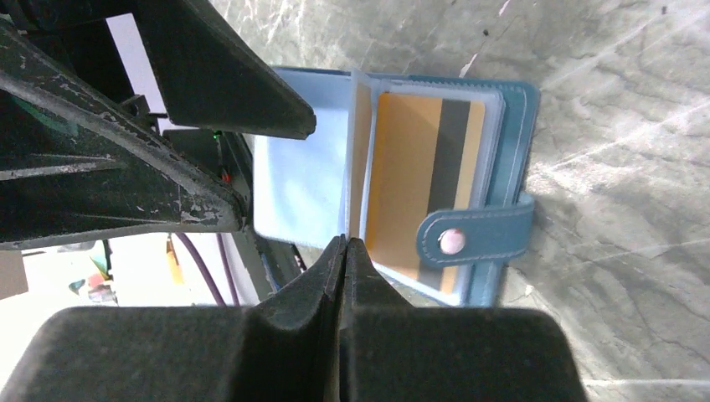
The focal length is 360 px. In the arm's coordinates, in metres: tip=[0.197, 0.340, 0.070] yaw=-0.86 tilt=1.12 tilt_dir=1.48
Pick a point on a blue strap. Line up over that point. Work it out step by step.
Blue strap: at (496, 226)
Spot straight below the gripper: (419, 230)
Offset right in the picture ~ 0.038 m
Offset up in the picture ~ 0.009 m
Picture right, in the arm's axes = (cos(yaw), sin(yaw)) = (cos(-0.86), sin(-0.86)) = (0.652, -0.758)
Picture up, in the arm's axes = (-sin(yaw), cos(yaw)) = (0.758, 0.652)
Move = offset right * picture right + offset up * picture up = 0.038 * (0.652, -0.758) + 0.009 * (0.758, 0.652) = (0.032, -0.023) m
Target = tip + move = (0.197, 0.340) + (0.032, -0.023) = (0.229, 0.317) m
Length of the move = sqrt(0.032**2 + (-0.023)**2) = 0.039 m
Lined up before moving (within 0.02 m)? 0.039 >= 0.02, so no
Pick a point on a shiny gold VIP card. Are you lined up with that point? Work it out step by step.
Shiny gold VIP card: at (429, 126)
Spot straight below the gripper: (419, 230)
Offset right in the picture ~ 0.006 m
Offset up in the picture ~ 0.049 m
Picture right, in the arm's axes = (cos(yaw), sin(yaw)) = (cos(-0.86), sin(-0.86)) = (0.652, -0.758)
Picture up, in the arm's axes = (-sin(yaw), cos(yaw)) = (0.758, 0.652)
Move = offset right * picture right + offset up * picture up = 0.006 * (0.652, -0.758) + 0.049 * (0.758, 0.652) = (0.041, 0.027) m
Target = tip + move = (0.197, 0.340) + (0.041, 0.027) = (0.238, 0.367) m
Length of the move = sqrt(0.041**2 + 0.027**2) = 0.049 m
Lined up (within 0.02 m)? 0.049 >= 0.02, so no
